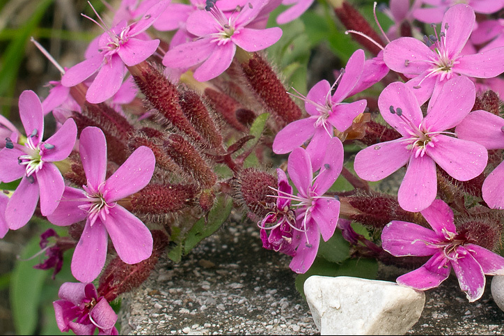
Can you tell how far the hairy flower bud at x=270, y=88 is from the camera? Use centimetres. 12.0 centimetres
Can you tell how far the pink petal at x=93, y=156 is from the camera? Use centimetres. 10.6 centimetres
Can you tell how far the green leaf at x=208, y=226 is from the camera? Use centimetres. 11.6 centimetres
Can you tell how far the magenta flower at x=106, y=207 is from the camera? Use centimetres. 10.5 centimetres
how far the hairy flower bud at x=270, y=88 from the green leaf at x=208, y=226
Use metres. 0.020 metres
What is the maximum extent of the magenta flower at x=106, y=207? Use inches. 0.7 inches
